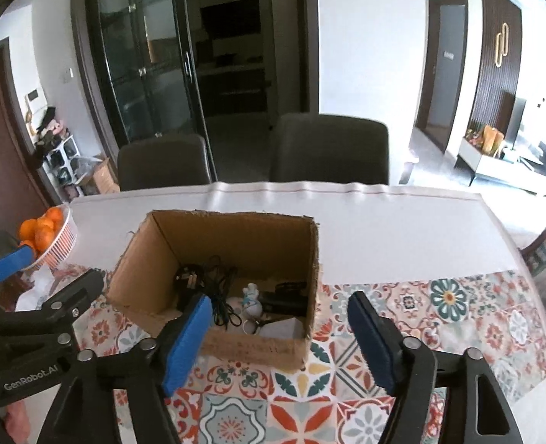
Looking at this photo, what's the depth of the small figurine at (252, 302)? Answer in a sentence.

The small figurine at (252, 302) appears at a camera distance of 12.0 inches.

Find the depth of the bench at (389, 215). Answer in a sentence.

From the viewpoint of this photo, the bench at (389, 215) is 19.0 inches away.

Need the farther of the spot at pixel (377, 262) and the spot at pixel (339, 344) from the camera. Answer in a sentence.

Of the spot at pixel (377, 262) and the spot at pixel (339, 344), the more remote from the camera is the spot at pixel (377, 262).

Find the depth of the spot at pixel (156, 220). Answer in a sentence.

From the lens, the spot at pixel (156, 220) is about 12.3 inches away.

Identify the one closer to the camera: the spot at pixel (280, 220) or the spot at pixel (103, 369). Answer in a sentence.

Between the spot at pixel (280, 220) and the spot at pixel (103, 369), the one that comes first in depth is the spot at pixel (103, 369).

